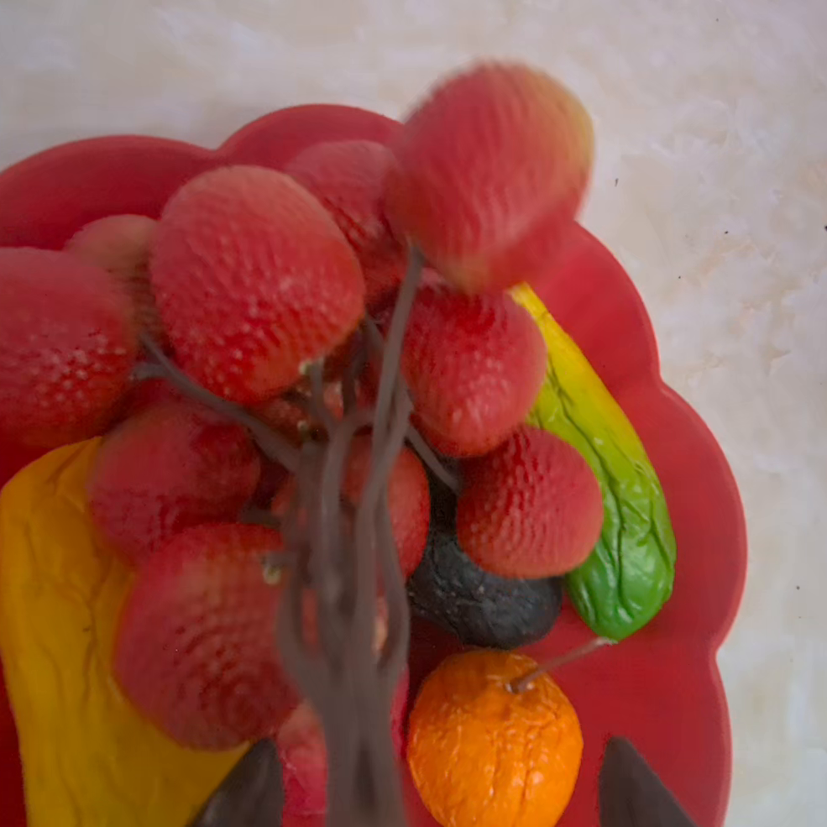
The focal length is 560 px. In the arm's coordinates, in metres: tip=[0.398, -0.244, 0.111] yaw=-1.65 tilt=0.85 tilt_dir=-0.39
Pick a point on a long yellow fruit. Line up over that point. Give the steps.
Long yellow fruit: pixel (113, 782)
Going straight down, the gripper lands at: (333, 714)
Gap right in the image ≈ -0.054 m
Gap up in the image ≈ -0.004 m
Image right, in the arm's axes = (cos(yaw), sin(yaw)) = (cos(-1.65), sin(-1.65)) = (-0.079, -0.997)
Image up, in the arm's axes = (-sin(yaw), cos(yaw)) = (0.997, -0.079)
Move = gap right × image right + gap up × image up = -0.054 × (-0.079, -0.997) + (-0.004) × (0.997, -0.079) = (0.000, 0.054) m
Goal = tip + move = (0.398, -0.244) + (0.000, 0.054) = (0.398, -0.190) m
Distance to move = √(0.000² + 0.054²) = 0.054 m
Lined up before the move (within 0.02 m)? 0.054 ≥ 0.02, so no
